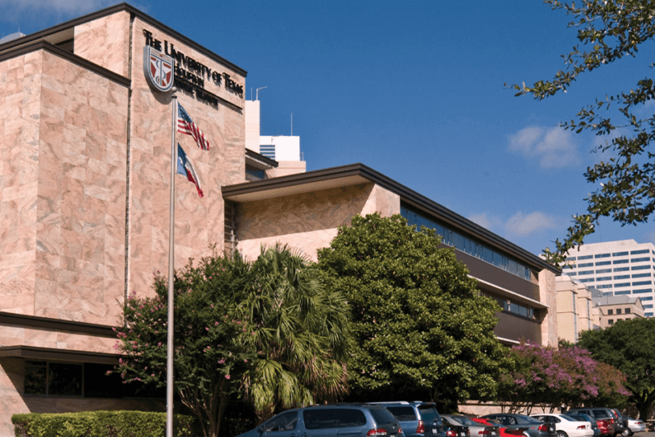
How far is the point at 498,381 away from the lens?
1833 inches

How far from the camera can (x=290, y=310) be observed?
30.6 meters

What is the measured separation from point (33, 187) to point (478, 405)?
36.4 meters

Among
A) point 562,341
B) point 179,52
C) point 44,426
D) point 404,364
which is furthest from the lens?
point 562,341

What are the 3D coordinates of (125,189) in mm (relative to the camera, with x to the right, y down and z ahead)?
(-9338, -1335, 36873)

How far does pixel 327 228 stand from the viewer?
4343 centimetres

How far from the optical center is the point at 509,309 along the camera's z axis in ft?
214

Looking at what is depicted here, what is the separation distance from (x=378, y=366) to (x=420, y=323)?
8.60ft

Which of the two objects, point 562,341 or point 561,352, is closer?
point 561,352

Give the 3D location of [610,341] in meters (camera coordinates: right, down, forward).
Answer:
(26.48, 11.53, 74.91)

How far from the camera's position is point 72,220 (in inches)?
1341

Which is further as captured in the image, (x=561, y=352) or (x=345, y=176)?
(x=561, y=352)

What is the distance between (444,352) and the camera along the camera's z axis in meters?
35.2

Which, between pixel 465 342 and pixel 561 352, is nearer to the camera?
pixel 465 342

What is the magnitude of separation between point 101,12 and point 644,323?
57.7 metres

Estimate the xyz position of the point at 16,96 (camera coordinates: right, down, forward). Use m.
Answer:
(-13.24, -5.17, 34.04)

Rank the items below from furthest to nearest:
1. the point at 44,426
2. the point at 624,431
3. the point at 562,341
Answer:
the point at 562,341, the point at 624,431, the point at 44,426

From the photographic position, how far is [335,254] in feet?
120

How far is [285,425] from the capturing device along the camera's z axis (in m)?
21.1

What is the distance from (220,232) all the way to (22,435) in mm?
17025

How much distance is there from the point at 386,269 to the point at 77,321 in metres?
13.3

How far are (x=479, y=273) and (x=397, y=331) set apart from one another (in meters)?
24.1

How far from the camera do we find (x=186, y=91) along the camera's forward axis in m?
41.2
